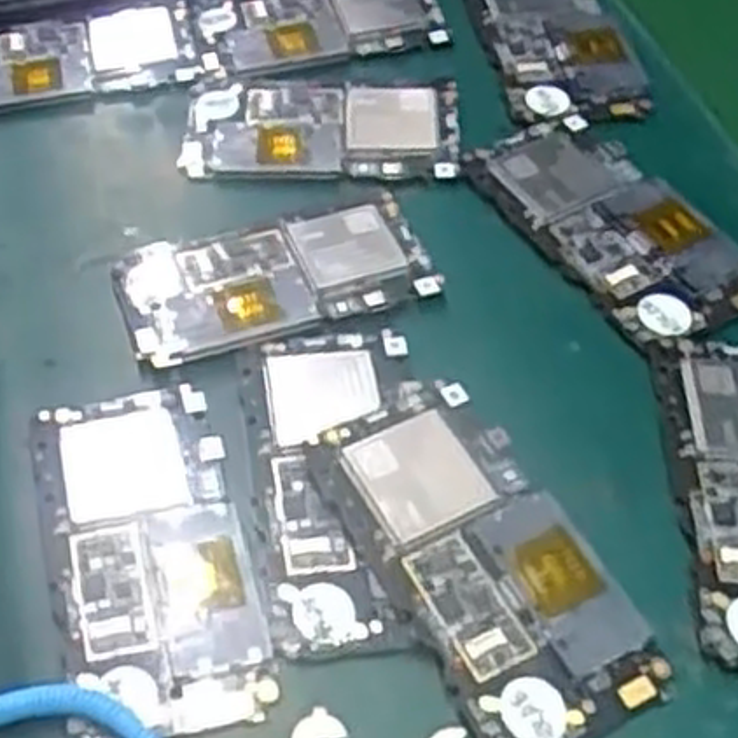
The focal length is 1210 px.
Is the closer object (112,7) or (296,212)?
(296,212)

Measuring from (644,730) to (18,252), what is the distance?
29.7 cm

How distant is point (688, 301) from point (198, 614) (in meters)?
0.231

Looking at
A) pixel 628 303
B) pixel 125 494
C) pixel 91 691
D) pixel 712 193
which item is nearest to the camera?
pixel 91 691

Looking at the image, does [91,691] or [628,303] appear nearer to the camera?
[91,691]

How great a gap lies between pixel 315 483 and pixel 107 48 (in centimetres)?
26.7

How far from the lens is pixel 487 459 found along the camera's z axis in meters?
0.447

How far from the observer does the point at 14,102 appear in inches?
22.13

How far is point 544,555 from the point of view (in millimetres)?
424

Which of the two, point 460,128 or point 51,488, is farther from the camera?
point 460,128

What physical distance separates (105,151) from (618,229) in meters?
0.232

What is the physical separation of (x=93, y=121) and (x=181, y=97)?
4.4cm

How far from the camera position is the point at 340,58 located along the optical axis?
59.0 centimetres

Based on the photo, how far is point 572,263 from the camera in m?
0.514

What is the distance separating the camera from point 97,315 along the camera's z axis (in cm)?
48.3

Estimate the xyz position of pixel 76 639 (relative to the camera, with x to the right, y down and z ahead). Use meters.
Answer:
(-0.096, 0.087, 0.401)

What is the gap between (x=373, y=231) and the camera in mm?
513

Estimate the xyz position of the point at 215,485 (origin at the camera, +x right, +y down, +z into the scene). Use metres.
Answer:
(-0.055, 0.041, 0.435)

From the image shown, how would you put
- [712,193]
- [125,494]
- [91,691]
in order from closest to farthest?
[91,691]
[125,494]
[712,193]

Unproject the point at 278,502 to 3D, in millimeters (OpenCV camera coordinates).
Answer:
(-33, 46, 433)

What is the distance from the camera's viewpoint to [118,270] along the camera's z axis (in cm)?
49.3

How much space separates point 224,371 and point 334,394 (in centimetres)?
4.3

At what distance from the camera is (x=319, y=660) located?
0.404 metres
